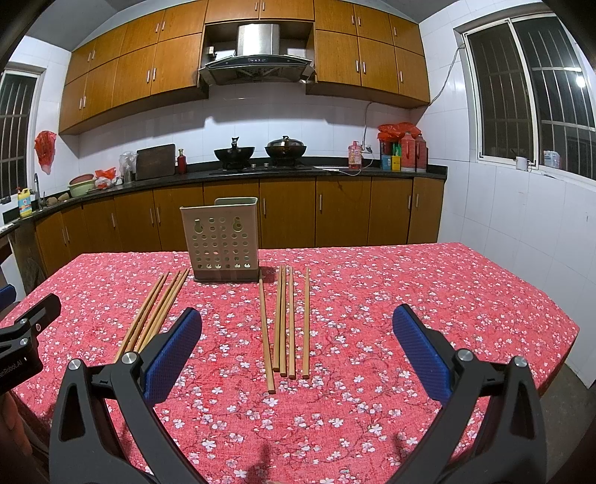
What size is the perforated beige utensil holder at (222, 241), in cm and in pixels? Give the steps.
Actual span ≈ 15.9 cm
Edge pixels: (218, 198), (220, 281)
Span in the image = √((220 - 218)² + (281 - 198)²) = 83 px
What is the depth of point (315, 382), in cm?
21.2
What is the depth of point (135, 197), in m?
1.342
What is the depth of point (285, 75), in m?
1.594
